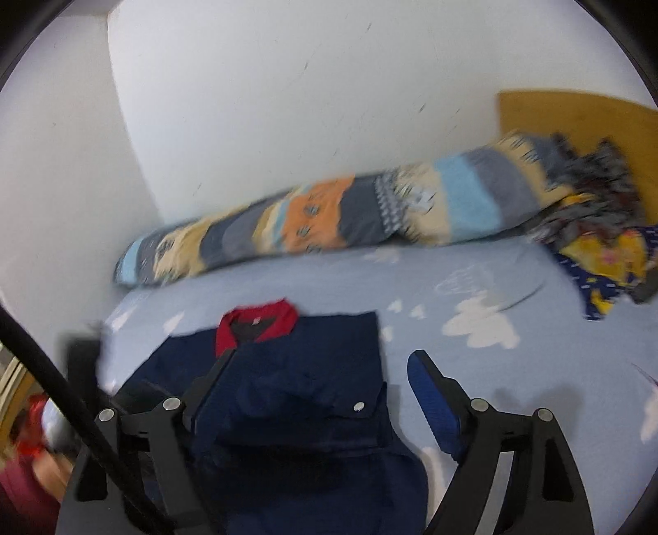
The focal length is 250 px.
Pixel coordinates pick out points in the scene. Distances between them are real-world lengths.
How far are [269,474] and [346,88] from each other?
48.70 inches

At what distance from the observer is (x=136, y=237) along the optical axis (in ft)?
3.518

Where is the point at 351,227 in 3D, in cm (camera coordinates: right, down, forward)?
(6.6, -13.9, 61.4)

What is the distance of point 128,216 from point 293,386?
51.41 inches

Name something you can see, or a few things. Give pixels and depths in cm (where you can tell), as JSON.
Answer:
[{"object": "white wall", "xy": [288, 103], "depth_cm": 90.3}, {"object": "silver snap", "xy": [359, 408], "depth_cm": 28.8}, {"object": "long striped patterned bolster", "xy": [329, 218], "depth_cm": 64.8}, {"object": "wooden headboard", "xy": [576, 119]}]

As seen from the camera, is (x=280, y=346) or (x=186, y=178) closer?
(x=280, y=346)

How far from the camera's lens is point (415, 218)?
1.831 feet

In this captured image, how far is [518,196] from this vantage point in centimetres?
43.0

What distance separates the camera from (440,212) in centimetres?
53.9

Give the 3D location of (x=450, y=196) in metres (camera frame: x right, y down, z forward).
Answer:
(0.312, -0.215, 0.542)

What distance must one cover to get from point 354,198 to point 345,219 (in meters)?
0.065

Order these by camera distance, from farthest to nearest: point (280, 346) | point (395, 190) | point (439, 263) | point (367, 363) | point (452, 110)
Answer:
point (452, 110), point (395, 190), point (439, 263), point (280, 346), point (367, 363)

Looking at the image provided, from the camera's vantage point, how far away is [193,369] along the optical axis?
0.423 m

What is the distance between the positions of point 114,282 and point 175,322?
0.688 metres

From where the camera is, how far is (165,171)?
1.108 metres

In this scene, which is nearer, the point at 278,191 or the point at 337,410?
the point at 337,410

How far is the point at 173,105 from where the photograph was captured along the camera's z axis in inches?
34.65

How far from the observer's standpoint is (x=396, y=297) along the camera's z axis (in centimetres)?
46.1
